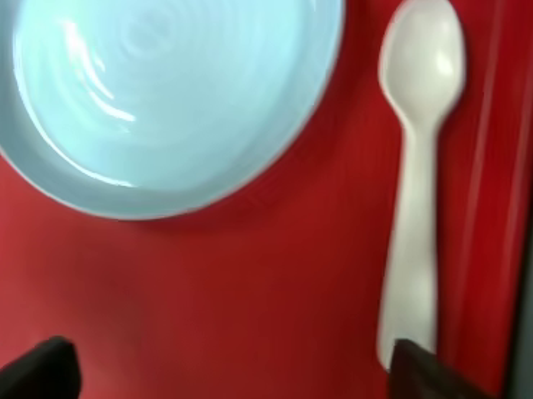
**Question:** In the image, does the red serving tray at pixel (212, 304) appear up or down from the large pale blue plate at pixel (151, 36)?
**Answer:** down

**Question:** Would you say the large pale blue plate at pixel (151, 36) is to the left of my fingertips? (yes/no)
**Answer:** yes

